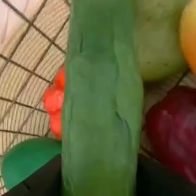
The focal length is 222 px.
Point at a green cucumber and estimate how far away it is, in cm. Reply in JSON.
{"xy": [102, 116], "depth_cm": 7.6}
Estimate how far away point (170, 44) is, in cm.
14.2
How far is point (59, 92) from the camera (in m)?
0.17
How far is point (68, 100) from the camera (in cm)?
7.9
